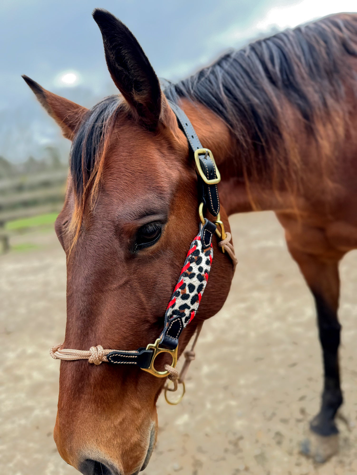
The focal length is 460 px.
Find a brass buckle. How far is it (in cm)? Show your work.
Pixel: (154, 355)
Opposite edges: (155, 375), (160, 338)
Apparent size = √((160 - 155)² + (375 - 338)²) = 37 px
Actual size ≈ 7.0 cm
Depth = focal length × actual size / apparent size = 460 × 7.0 / 37 = 87.0 cm
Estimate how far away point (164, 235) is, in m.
0.847
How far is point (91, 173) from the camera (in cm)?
84.1
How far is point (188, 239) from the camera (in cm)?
88.3
